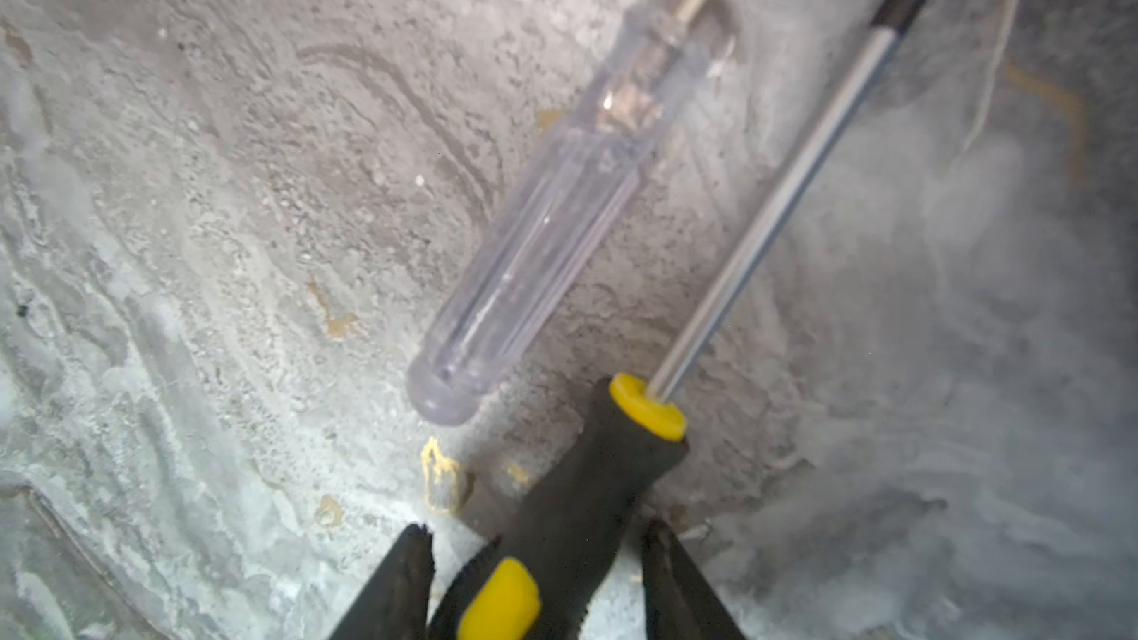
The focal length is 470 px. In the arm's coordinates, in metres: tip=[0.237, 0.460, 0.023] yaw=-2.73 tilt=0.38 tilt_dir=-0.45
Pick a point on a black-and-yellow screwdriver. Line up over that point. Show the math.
Black-and-yellow screwdriver: at (516, 603)
Going straight down, the gripper lands at: (527, 551)
Error right in the picture ~ 0.003 m
Error up in the picture ~ 0.004 m
Picture right, in the arm's axes = (cos(yaw), sin(yaw)) = (cos(-2.73), sin(-2.73)) = (-0.916, -0.400)
Picture up, in the arm's axes = (-sin(yaw), cos(yaw)) = (0.400, -0.916)
Move = error right * picture right + error up * picture up = 0.003 * (-0.916, -0.400) + 0.004 * (0.400, -0.916) = (-0.001, -0.005) m
Target = tip + move = (0.237, 0.460) + (-0.001, -0.005) = (0.236, 0.455) m
Distance to move = sqrt((-0.001)**2 + (-0.005)**2) = 0.005 m
Lined up already (within 0.02 m)? 0.005 < 0.02, so yes
